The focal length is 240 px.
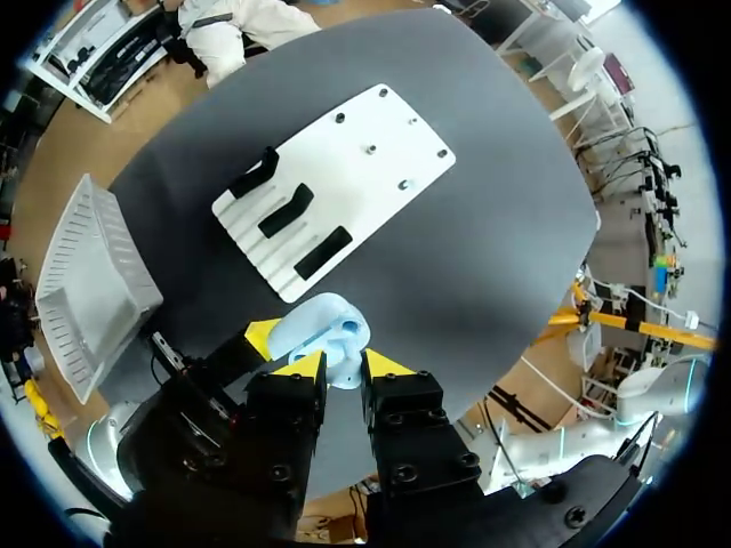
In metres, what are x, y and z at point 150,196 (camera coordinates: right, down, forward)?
(-0.295, -0.102, 0.250)

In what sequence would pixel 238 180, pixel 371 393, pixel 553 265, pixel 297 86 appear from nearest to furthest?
pixel 371 393, pixel 238 180, pixel 297 86, pixel 553 265

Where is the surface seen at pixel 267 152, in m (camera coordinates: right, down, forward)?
(-0.091, -0.123, 0.229)

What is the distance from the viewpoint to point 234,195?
0.24 meters

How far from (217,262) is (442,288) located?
0.956 feet

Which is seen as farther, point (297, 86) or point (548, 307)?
point (548, 307)

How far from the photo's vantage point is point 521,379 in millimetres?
1208

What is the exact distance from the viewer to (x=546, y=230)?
33.3 centimetres

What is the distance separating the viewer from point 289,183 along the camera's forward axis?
0.886 feet

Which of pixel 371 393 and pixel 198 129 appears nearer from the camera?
pixel 371 393

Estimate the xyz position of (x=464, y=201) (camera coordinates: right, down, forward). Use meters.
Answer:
(0.157, -0.091, 0.306)

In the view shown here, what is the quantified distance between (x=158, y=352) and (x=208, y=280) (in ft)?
0.55

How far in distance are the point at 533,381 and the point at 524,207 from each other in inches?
63.50

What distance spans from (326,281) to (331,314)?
7.15 inches

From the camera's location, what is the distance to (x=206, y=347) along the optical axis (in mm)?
268

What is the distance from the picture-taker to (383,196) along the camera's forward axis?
0.936 feet

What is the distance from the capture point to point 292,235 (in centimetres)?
27.3

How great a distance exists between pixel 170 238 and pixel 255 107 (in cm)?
21.4

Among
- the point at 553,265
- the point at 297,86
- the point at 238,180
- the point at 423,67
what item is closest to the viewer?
the point at 238,180

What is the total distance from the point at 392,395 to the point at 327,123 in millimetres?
307

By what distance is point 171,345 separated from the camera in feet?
0.85

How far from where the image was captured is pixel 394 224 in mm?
293

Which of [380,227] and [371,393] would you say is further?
[380,227]
